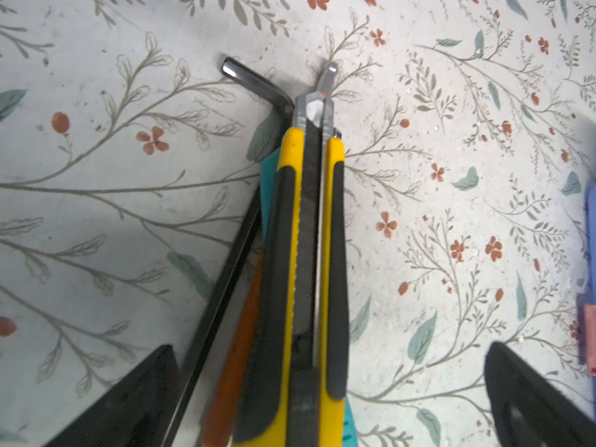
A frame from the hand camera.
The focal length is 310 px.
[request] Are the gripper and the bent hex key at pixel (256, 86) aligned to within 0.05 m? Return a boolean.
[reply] false
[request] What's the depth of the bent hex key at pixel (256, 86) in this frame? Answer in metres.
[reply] It's roughly 0.160 m from the lens.
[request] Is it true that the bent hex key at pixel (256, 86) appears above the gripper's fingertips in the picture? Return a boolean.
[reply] True.
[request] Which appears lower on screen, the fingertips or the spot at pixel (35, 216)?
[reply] In the image, the fingertips appear lower than the spot at pixel (35, 216).
